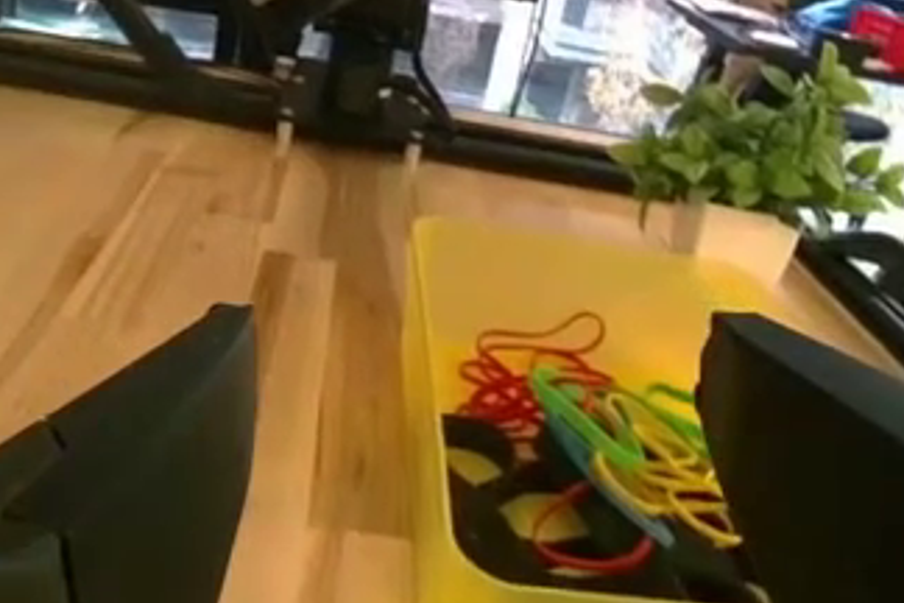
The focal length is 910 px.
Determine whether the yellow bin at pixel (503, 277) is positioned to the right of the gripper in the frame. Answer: yes
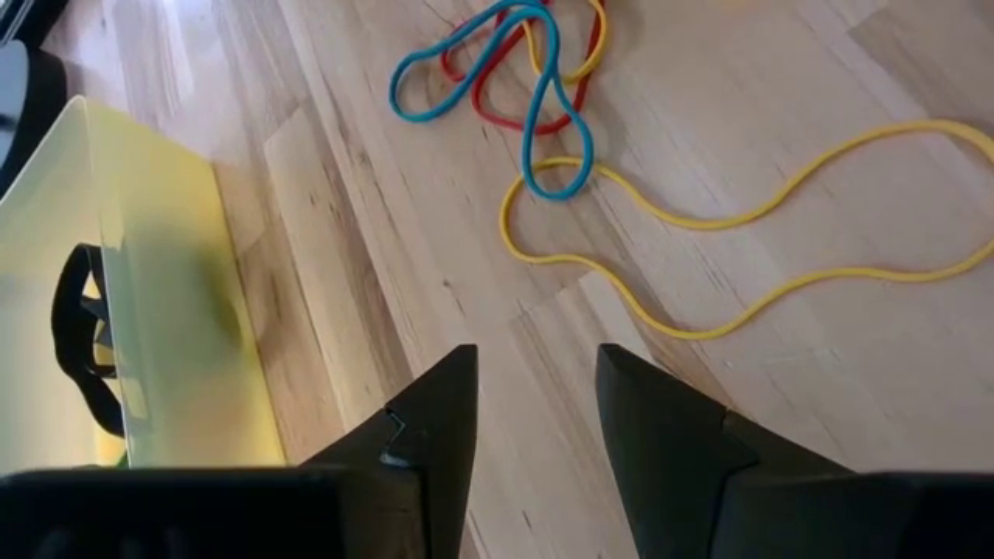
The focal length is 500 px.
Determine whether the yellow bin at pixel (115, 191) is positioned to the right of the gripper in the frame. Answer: no
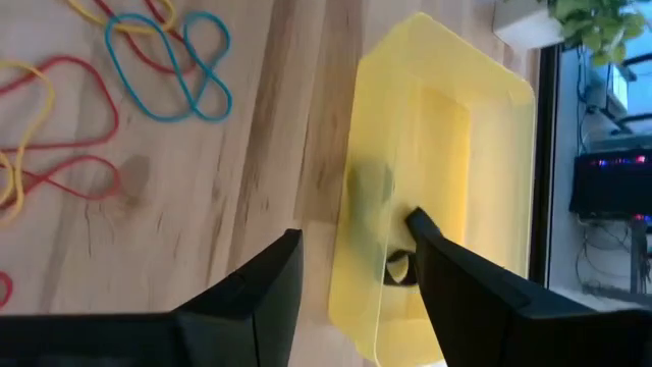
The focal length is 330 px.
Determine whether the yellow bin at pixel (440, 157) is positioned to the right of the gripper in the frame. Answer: yes
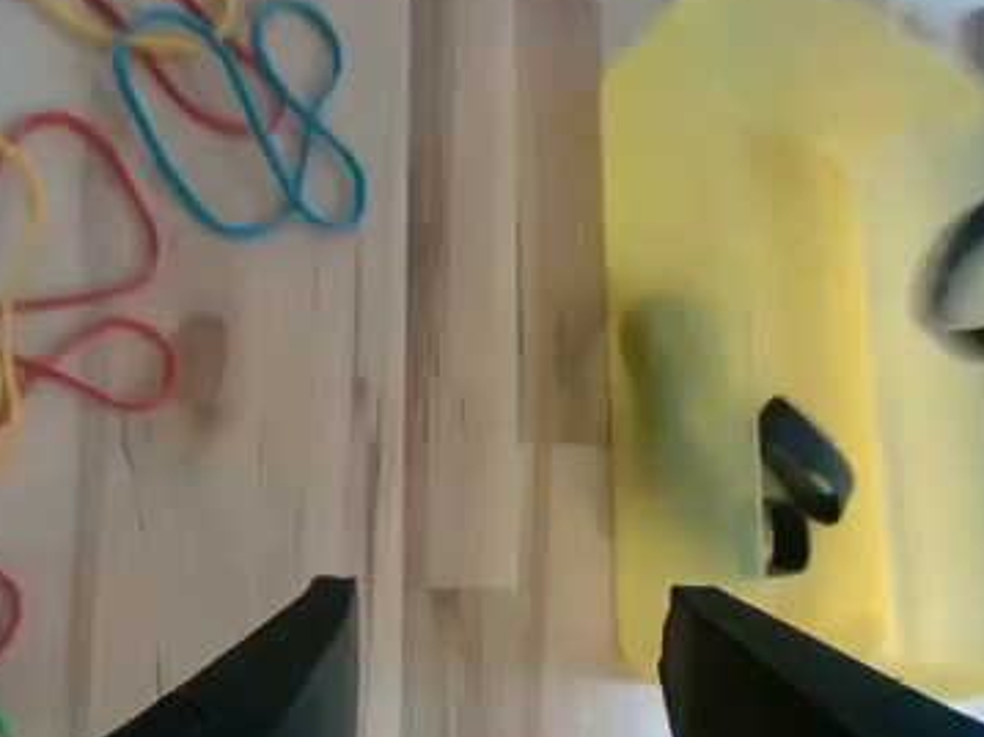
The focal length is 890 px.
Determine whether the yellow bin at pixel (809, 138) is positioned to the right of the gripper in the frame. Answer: yes
